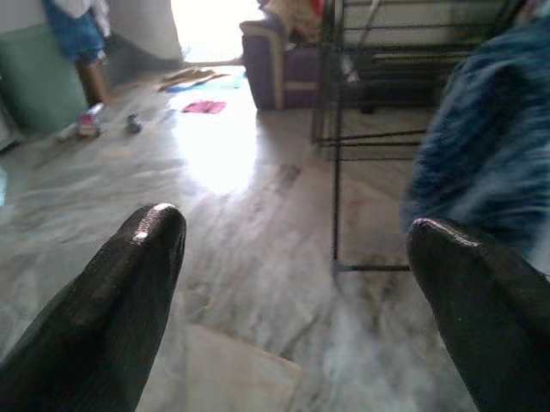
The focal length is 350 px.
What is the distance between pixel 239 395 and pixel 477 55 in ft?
2.600

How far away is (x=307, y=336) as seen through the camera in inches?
35.62

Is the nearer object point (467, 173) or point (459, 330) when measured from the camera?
point (459, 330)

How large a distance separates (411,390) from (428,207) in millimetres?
587

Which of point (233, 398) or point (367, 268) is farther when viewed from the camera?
point (367, 268)

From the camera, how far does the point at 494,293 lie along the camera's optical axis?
0.219 feet

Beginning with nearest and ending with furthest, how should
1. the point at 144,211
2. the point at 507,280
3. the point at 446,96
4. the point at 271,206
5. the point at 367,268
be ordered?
the point at 507,280, the point at 144,211, the point at 446,96, the point at 367,268, the point at 271,206

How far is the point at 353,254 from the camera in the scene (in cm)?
112.4

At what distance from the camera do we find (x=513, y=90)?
30.5 centimetres

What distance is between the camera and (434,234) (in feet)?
0.294

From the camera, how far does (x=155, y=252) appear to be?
0.078 m

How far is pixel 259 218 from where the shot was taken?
1283 millimetres

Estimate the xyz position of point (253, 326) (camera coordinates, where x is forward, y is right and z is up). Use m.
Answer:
(0.931, -0.067, -0.324)

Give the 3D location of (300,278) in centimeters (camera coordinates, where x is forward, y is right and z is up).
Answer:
(105.4, 6.6, -22.1)

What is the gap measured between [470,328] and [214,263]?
107.8 cm

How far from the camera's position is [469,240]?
79 millimetres

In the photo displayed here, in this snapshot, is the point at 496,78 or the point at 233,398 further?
the point at 233,398

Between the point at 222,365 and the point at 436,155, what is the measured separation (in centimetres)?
72.0

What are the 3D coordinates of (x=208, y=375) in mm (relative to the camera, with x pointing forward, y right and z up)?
(834, -167, -408)

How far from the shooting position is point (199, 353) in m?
0.879

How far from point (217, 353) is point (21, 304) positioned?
2.039ft

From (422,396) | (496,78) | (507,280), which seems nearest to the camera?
(507,280)

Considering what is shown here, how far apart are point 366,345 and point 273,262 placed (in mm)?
373
